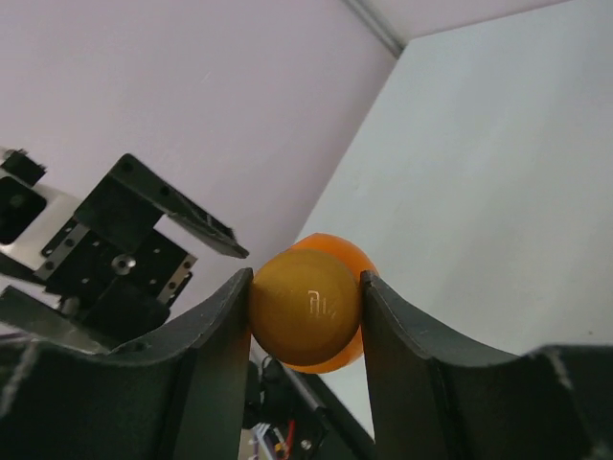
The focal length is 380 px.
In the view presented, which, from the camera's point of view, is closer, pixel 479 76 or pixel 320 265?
pixel 320 265

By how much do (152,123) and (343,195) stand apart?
40.1 cm

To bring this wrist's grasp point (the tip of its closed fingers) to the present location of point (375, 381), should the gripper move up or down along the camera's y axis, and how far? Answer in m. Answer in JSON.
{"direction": "down", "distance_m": 0.027}

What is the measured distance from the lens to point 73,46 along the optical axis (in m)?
0.62

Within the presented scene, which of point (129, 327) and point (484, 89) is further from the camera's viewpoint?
point (484, 89)

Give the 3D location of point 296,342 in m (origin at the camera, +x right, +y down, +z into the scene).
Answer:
(-0.005, 0.035, 0.120)

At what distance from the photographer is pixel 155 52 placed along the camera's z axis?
0.68 meters

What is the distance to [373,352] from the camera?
4.51 inches

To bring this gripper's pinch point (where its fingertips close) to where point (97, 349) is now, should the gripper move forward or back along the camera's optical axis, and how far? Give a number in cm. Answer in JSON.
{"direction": "forward", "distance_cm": 9.1}

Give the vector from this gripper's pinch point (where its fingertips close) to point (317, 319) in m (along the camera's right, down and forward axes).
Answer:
(0.003, 0.011, -0.029)

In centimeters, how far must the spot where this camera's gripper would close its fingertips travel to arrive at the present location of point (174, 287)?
19.0

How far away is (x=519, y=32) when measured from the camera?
0.61 m

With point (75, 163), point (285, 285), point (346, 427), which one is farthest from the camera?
point (75, 163)

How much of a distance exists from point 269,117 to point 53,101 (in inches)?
15.59

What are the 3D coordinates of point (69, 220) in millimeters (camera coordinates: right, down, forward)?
(-180, -8, 276)

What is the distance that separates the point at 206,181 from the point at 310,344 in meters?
0.72

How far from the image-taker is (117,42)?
0.65 meters

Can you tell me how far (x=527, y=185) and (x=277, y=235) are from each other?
0.56 meters

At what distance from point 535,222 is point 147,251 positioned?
433mm

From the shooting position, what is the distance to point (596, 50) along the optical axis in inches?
19.41

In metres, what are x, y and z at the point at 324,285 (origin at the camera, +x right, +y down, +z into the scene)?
(0.004, 0.017, 0.122)

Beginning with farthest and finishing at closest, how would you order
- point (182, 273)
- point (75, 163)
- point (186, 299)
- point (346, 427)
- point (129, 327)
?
point (186, 299) → point (75, 163) → point (346, 427) → point (182, 273) → point (129, 327)

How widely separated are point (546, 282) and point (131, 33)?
74.9 cm

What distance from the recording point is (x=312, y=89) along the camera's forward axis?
846mm

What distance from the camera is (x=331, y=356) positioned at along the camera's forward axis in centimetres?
12.4

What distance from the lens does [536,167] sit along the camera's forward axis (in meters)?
0.48

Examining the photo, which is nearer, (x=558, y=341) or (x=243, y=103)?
(x=558, y=341)
